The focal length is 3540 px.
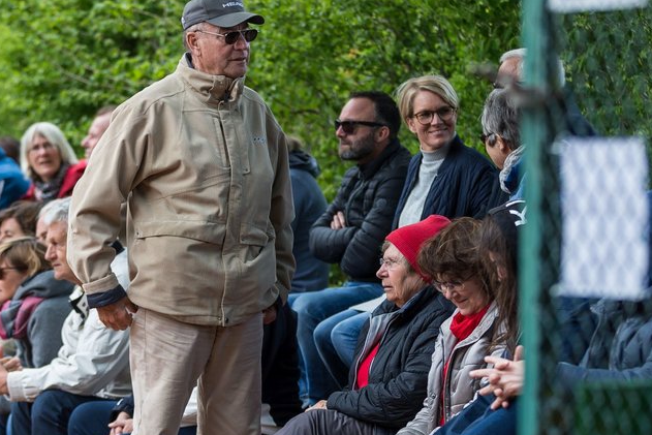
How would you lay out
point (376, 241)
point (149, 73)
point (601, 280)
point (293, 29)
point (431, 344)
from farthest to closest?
point (149, 73) → point (293, 29) → point (376, 241) → point (431, 344) → point (601, 280)

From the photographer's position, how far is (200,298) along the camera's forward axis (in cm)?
1239

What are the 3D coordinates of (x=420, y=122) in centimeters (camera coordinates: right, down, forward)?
(37, -38, 1407)

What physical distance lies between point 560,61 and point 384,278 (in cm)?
543

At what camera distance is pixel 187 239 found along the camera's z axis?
488 inches

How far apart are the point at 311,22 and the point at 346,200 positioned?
11.6 ft

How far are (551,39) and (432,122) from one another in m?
7.34

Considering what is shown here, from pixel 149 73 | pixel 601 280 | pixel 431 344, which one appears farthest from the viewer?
pixel 149 73

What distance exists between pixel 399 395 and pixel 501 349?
35.7 inches

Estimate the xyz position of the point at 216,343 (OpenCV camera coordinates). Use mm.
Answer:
(-395, 455, 12761)

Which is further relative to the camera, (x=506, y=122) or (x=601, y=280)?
(x=506, y=122)

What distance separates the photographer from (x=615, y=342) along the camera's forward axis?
8088 millimetres

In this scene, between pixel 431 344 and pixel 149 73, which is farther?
pixel 149 73

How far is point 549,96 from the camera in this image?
6.61 m

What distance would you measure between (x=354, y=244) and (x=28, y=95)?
42.3ft

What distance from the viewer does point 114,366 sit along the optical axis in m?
14.3

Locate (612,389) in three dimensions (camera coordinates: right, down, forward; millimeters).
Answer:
(545, 327, 6751)

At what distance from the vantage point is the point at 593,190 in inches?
272

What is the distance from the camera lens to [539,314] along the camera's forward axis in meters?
6.71

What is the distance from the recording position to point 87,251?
1229cm

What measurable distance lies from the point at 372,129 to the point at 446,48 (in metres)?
2.94

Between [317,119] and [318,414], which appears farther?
[317,119]

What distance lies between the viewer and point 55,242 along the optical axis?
1501cm
